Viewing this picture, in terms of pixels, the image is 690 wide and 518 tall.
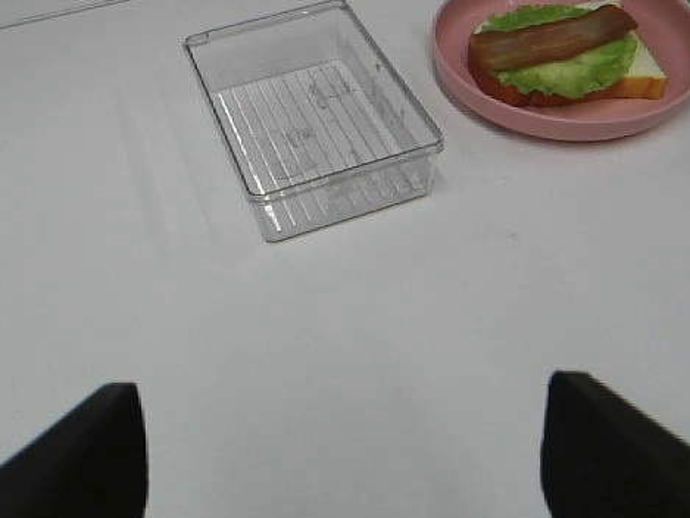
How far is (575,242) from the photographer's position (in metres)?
0.467

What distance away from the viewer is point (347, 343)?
0.424 m

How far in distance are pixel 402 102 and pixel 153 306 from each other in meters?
0.219

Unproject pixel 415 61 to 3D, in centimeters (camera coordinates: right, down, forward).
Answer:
(5.8, -16.4, 59.8)

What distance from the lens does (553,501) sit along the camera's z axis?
4.63 inches

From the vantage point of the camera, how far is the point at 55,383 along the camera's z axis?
413 millimetres

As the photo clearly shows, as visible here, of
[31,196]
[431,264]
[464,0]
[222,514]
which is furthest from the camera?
[464,0]

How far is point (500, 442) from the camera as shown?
38.2 centimetres

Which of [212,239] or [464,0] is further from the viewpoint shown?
[464,0]

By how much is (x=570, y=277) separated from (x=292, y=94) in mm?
262

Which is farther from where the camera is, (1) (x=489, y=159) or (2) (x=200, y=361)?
(1) (x=489, y=159)

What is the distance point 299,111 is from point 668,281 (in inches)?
11.39

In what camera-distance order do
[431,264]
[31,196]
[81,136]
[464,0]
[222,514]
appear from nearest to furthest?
[222,514] → [431,264] → [31,196] → [81,136] → [464,0]

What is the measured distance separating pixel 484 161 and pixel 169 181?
0.225 meters

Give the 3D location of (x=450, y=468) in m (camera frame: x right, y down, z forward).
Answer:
(0.054, 0.106, 0.373)

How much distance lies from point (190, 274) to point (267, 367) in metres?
0.087

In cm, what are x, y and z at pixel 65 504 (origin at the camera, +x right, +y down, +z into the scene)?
(-3.4, 3.0, 9.0)

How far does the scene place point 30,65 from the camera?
0.610 meters

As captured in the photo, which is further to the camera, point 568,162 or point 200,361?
point 568,162

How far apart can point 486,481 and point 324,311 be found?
0.135 m

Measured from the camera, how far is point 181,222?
19.27 inches

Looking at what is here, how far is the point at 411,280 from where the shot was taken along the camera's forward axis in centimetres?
45.2

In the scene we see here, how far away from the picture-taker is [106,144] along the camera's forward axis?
0.542 m
